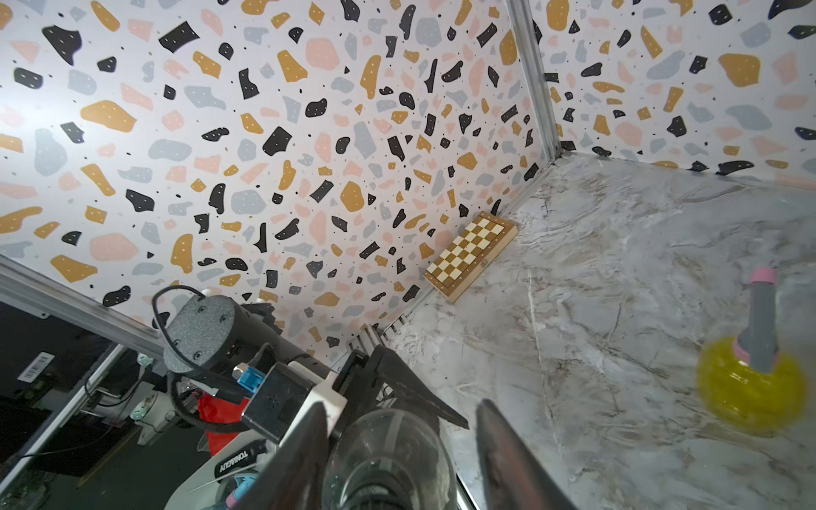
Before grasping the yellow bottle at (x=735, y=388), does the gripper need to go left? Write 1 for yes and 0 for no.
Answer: 0
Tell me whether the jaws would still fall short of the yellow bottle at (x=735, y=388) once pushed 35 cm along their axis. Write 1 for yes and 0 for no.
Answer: 0
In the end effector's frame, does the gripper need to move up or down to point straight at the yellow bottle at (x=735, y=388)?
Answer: down
